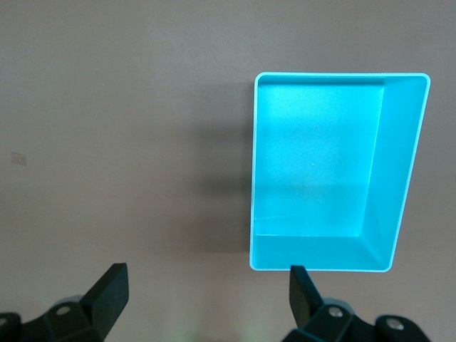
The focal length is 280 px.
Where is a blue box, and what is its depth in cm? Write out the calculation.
Location: (336, 135)
Edge pixels: (253, 169), (410, 173)
Size in pixels = √((410 − 253)² + (173 − 169)²) = 157 px
Real size ≈ 25.4 cm
Depth = focal length × real size ÷ size in pixels = 280 × 25.4 ÷ 157 = 45.3 cm
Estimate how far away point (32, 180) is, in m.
0.541
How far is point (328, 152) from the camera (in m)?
0.510
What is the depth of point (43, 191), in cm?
54.7
